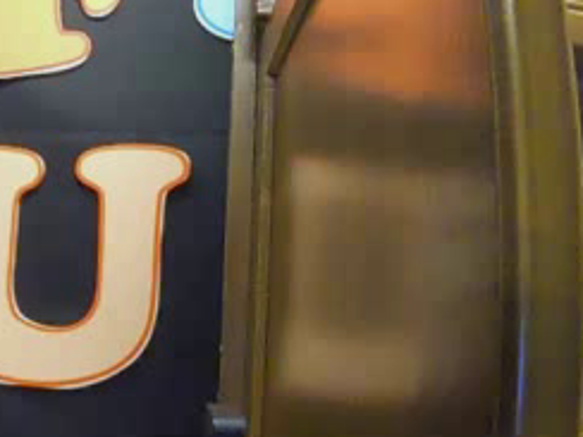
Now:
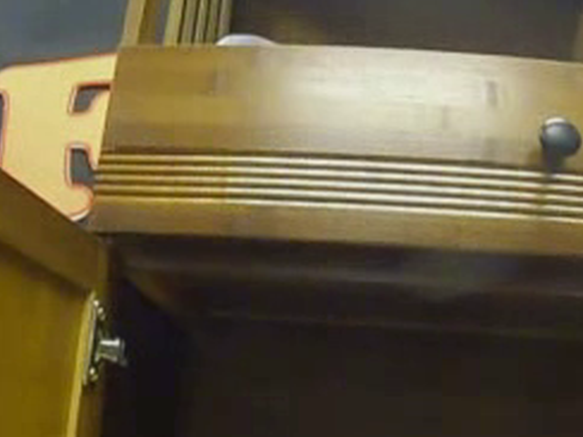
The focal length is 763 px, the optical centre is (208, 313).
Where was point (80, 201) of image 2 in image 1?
[77, 45]
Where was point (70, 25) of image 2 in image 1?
out of view
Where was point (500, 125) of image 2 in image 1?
out of view
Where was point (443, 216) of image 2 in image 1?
out of view
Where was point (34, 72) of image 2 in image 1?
out of view
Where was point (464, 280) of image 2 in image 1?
out of view
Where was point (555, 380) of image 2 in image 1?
out of view
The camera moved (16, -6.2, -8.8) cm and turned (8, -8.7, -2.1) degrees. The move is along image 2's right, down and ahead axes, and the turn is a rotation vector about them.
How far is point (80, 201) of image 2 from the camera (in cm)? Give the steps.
Same point in image 1: (77, 45)
Lens distortion: too large to triangulate
Estimated depth: about 102.2 cm
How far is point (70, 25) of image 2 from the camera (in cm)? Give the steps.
Same point in image 1: out of view, so can't triangulate
Estimated depth: about 111.5 cm
